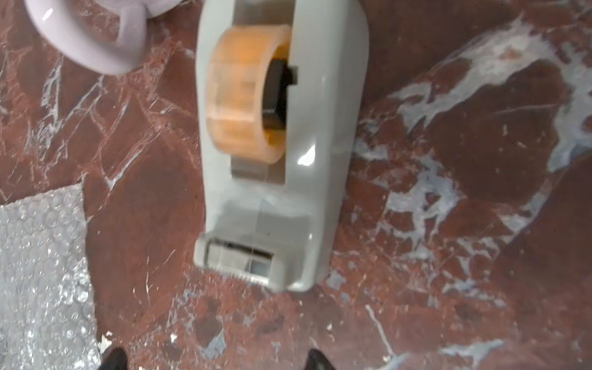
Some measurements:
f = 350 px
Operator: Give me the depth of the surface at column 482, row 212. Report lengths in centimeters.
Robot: 15.2 centimeters.
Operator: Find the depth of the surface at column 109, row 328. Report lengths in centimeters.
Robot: 19.6 centimeters.
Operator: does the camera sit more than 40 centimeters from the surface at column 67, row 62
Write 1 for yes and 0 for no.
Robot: 0
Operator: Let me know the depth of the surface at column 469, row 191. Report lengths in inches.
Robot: 6.0 inches.
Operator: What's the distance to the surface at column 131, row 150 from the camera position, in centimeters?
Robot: 19.0 centimeters.
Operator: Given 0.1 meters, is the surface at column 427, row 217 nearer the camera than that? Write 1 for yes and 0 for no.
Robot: 0
